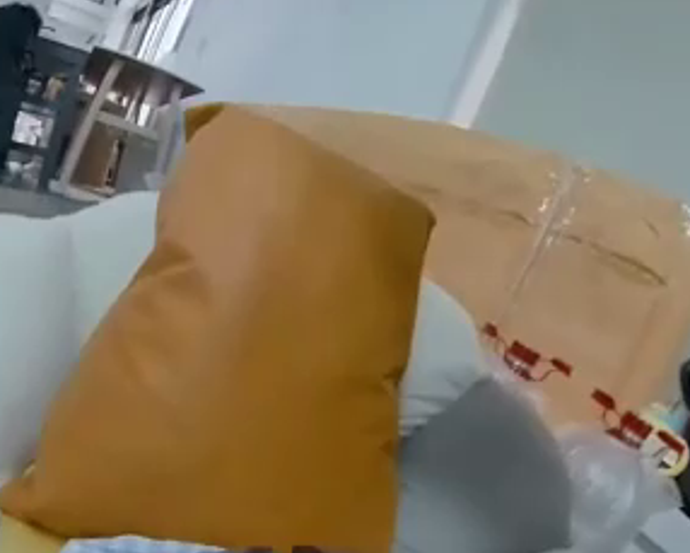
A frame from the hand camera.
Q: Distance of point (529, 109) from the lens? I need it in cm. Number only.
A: 121.1
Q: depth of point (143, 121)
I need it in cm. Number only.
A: 252.1
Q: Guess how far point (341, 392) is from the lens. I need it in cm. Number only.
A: 30.8
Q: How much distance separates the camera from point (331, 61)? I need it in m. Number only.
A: 1.552
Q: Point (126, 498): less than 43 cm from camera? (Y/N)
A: Y
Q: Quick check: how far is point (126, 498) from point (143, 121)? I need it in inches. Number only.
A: 118.7
